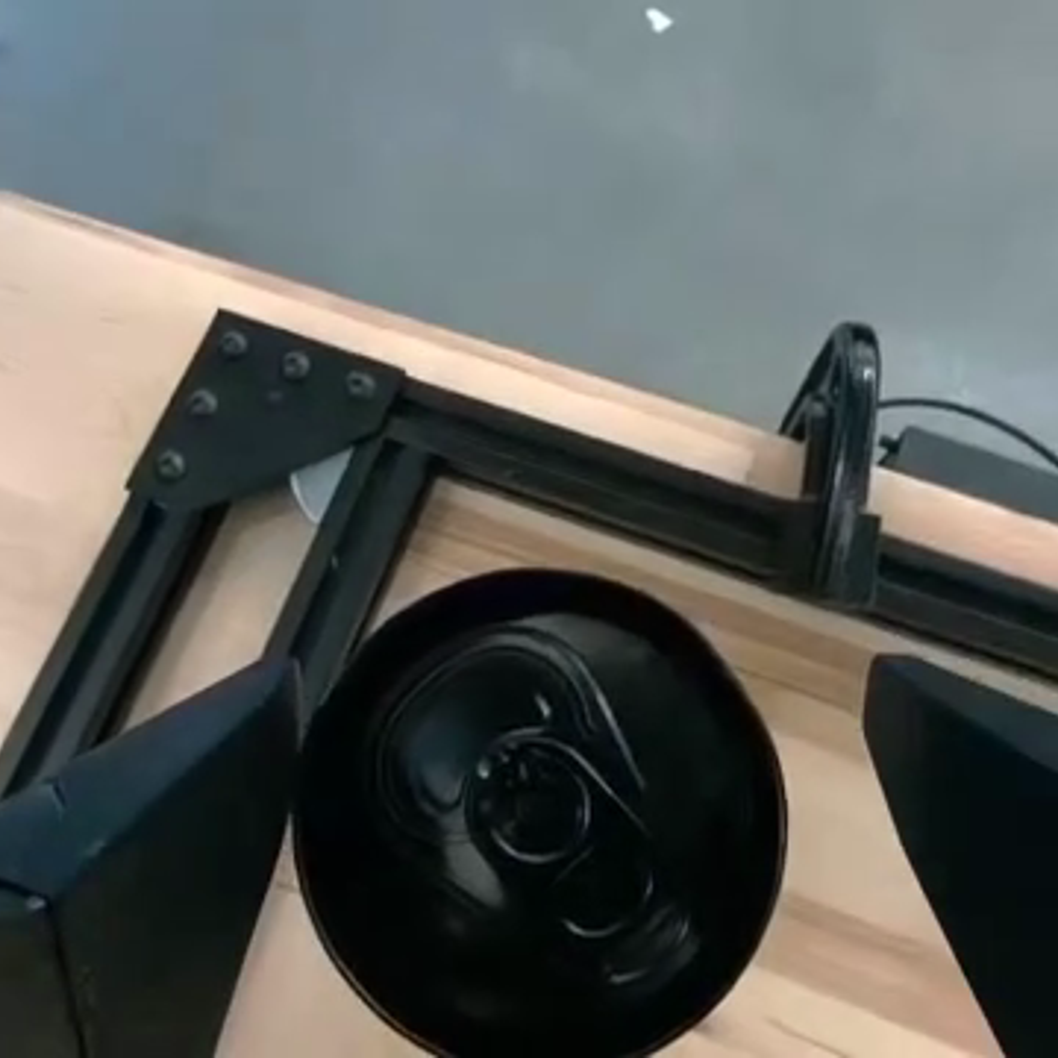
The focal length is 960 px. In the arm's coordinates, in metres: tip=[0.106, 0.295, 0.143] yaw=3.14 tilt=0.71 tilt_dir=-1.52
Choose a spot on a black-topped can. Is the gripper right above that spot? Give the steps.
Black-topped can: at (539, 818)
Spot straight below the gripper: (594, 702)
Offset right in the picture ~ -0.007 m
Offset up in the picture ~ -0.013 m
Picture right, in the arm's axes = (cos(yaw), sin(yaw)) = (cos(3.14), sin(3.14)) = (-1.000, 0.002)
Picture up, in the arm's axes = (-sin(yaw), cos(yaw)) = (-0.002, -1.000)
Move = offset right * picture right + offset up * picture up = -0.007 * (-1.000, 0.002) + (-0.013) * (-0.002, -1.000) = (0.007, 0.013) m
Goal = tip + move = (0.106, 0.295) + (0.007, 0.013) = (0.113, 0.308) m
Distance to move = sqrt(0.007**2 + 0.013**2) = 0.015 m
Lined up (within 0.02 m)? 0.015 < 0.02, so yes
